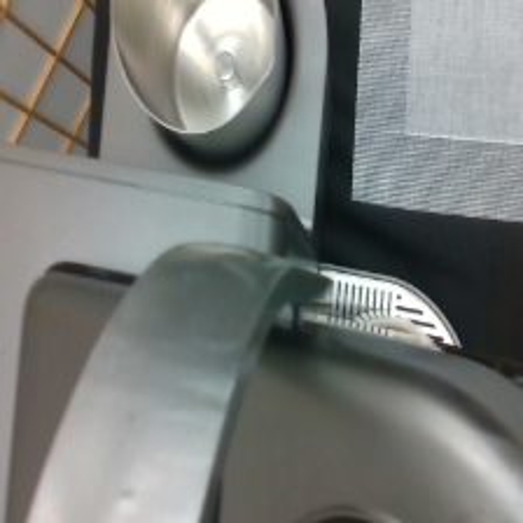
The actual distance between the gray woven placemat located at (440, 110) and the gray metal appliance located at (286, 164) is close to 0.18 m.
